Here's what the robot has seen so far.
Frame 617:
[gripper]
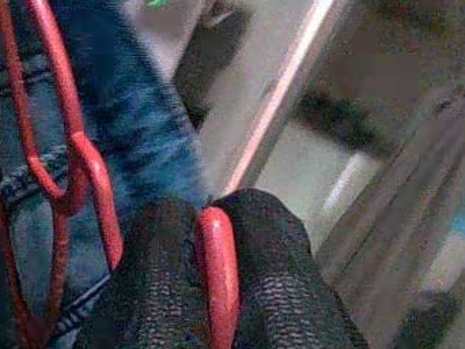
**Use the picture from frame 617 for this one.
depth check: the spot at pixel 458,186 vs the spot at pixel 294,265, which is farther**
the spot at pixel 458,186

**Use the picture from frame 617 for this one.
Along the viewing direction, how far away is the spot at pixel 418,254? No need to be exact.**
1217 mm

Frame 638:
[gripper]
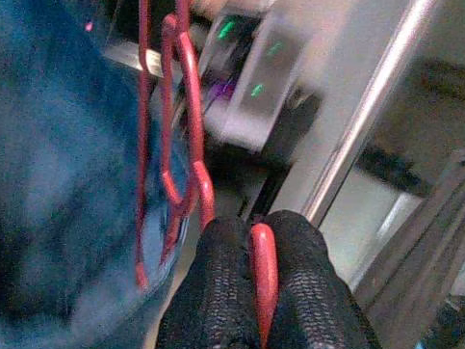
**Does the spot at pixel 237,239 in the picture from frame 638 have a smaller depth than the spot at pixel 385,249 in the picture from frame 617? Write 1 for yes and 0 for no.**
1

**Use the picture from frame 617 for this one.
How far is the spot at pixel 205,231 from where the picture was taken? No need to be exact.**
79 mm

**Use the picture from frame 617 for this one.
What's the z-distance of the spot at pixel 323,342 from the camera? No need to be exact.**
64 mm

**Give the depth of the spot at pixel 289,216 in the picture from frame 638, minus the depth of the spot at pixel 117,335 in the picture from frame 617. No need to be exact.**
24 mm

